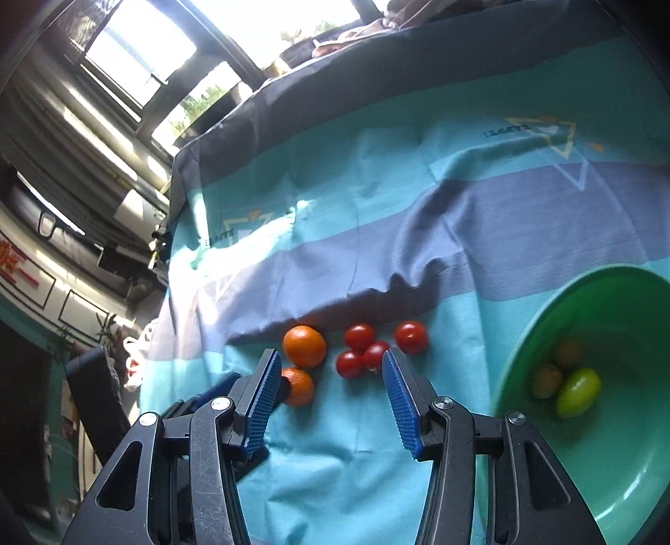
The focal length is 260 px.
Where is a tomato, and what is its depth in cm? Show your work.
Location: (410, 333)
Opposite edges: (395, 341), (427, 333)
Size in pixels = sqrt((427 - 395)^2 + (341 - 333)^2) = 33 px
True size: about 2.7 cm
Depth = focal length * true size / size in pixels = 260 * 2.7 / 33 = 21.3 cm
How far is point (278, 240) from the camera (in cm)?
41.5
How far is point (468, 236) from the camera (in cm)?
23.4
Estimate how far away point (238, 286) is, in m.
0.414
